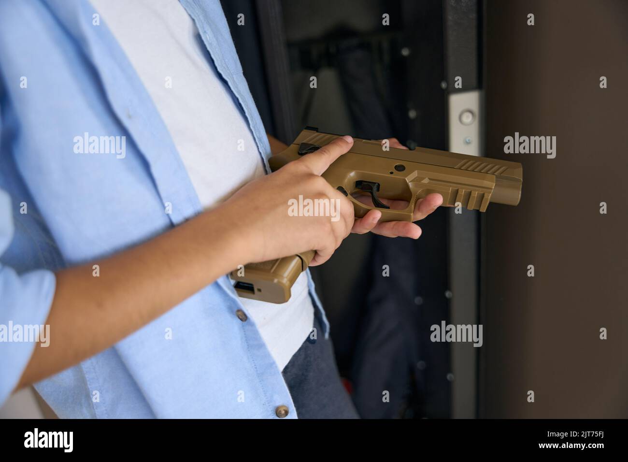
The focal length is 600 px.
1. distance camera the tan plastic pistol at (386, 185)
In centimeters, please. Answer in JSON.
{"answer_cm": 44}
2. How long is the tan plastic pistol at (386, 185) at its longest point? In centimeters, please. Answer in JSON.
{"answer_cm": 22}
